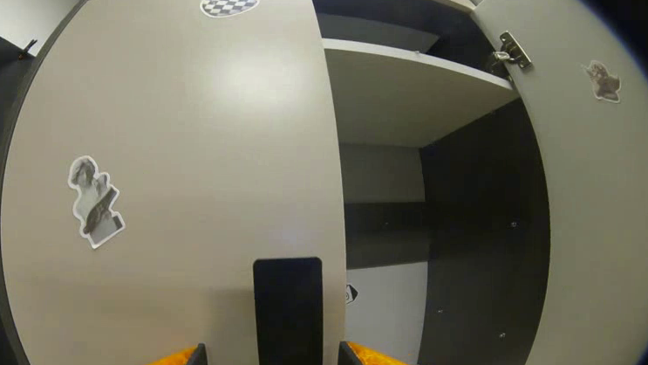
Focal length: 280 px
Compared with the surface at 187,350, is the surface at 92,141 closer to the camera? Return JSON.
Answer: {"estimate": false}
Depth check: which is nearer the camera, the surface at 123,41 or the surface at 174,283? Return JSON.
Answer: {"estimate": "surface at 174,283"}
What depth does the camera see the surface at 146,117 at (m)? Return JSON.
Answer: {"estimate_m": 0.144}
Please determine how far apart the surface at 174,283 and the surface at 138,336 are. Use m. Return JSON.
Answer: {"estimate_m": 0.048}
How long would a straight line from the surface at 187,350 to the surface at 146,117 be (m)? Return JSON.
Answer: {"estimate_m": 0.159}
Estimate, in the real 3D scene, the distance from the surface at 123,41 to the surface at 92,141. Use m. Return JSON.
Answer: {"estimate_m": 0.105}
